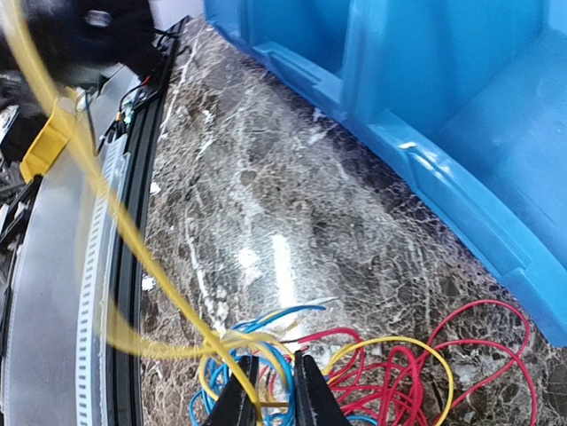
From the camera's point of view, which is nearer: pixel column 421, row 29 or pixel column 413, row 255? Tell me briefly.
Pixel column 421, row 29, by the look of it.
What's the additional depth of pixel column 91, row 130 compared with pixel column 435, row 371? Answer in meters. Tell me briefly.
By about 0.41 m.
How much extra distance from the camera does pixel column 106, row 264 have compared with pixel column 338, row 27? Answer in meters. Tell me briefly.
Close to 0.04 m.
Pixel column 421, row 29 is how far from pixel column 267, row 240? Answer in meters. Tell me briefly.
Estimated: 0.17 m.
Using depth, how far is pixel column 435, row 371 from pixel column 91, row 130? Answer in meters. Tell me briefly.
Straight line: 0.67 m.
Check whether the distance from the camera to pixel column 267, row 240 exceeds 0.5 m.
No
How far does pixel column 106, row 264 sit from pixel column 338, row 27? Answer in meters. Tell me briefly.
The distance is about 0.35 m.
